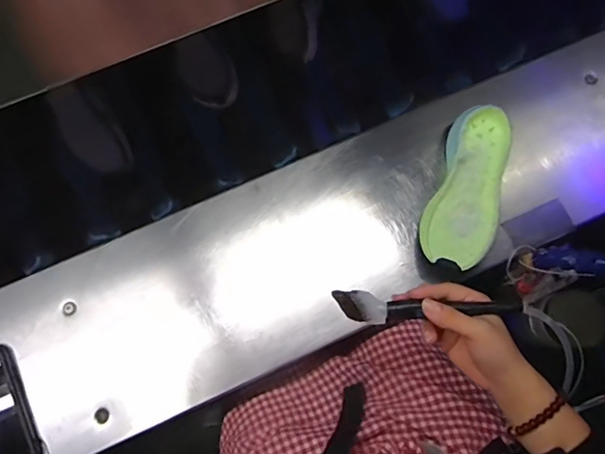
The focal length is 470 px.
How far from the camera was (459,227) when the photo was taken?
0.591 metres

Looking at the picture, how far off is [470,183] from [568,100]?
205 mm

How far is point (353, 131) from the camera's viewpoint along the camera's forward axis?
28.25 inches

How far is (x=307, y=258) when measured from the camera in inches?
23.77

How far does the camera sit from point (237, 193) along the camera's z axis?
24.60 inches

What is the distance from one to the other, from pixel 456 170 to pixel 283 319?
0.295 metres

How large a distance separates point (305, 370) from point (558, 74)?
547mm

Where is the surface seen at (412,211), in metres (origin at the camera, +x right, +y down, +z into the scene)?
(0.146, -0.020, 0.626)

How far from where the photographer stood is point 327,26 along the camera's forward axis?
2.265 ft

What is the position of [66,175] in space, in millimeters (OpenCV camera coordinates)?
(-346, -76, 694)

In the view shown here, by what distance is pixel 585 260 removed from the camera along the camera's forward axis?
51.6cm

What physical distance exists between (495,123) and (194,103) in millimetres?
418

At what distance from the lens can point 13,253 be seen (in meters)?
0.682

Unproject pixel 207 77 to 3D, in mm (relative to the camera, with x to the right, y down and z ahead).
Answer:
(-137, -215, 680)

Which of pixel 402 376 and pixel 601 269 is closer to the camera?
pixel 601 269

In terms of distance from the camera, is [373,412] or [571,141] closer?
[373,412]

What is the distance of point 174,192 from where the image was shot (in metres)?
0.705

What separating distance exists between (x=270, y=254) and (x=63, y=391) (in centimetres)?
30.1

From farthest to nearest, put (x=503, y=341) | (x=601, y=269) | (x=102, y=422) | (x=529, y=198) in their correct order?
(x=529, y=198), (x=102, y=422), (x=601, y=269), (x=503, y=341)

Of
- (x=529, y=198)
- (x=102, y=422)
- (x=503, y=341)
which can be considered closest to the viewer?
(x=503, y=341)

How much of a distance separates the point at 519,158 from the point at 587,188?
0.097 meters

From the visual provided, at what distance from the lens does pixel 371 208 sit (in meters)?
0.626

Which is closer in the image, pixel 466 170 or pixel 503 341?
pixel 503 341
